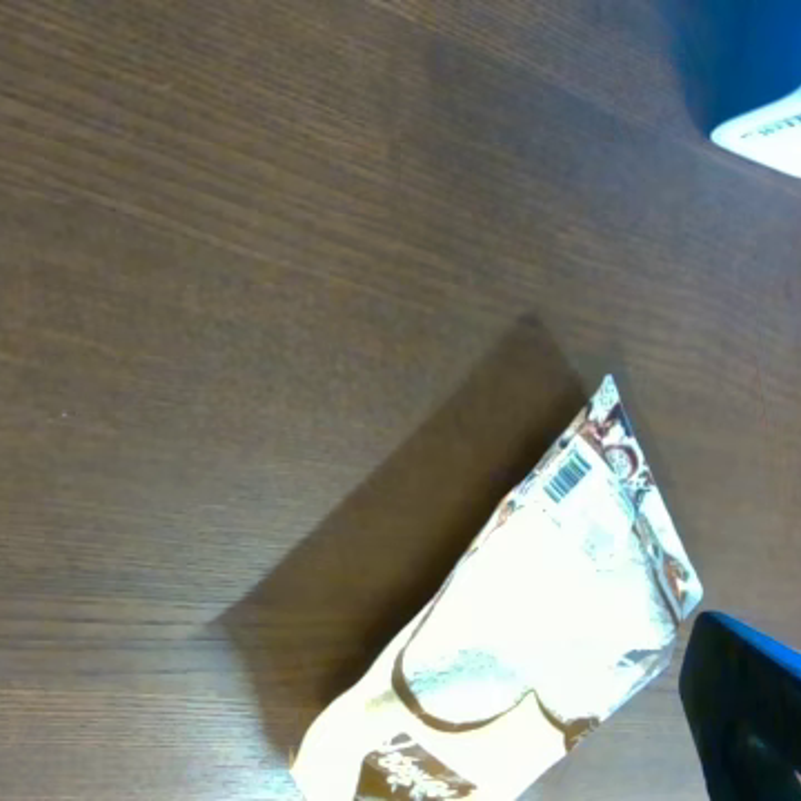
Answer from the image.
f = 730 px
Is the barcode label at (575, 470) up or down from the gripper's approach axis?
To aim directly at the barcode label at (575, 470), the end effector must shift, in its own frame, down.
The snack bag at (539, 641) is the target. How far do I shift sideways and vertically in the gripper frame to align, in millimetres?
To line the gripper up with the snack bag at (539, 641) in its own frame, it should move 93mm to the right and 166mm down.
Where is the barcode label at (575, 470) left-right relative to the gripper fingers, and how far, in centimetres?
I'd say 10.9cm to the right.
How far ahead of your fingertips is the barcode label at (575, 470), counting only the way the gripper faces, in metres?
Close to 0.205m.
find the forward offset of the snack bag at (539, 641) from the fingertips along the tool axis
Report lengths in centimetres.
About 17.1cm.
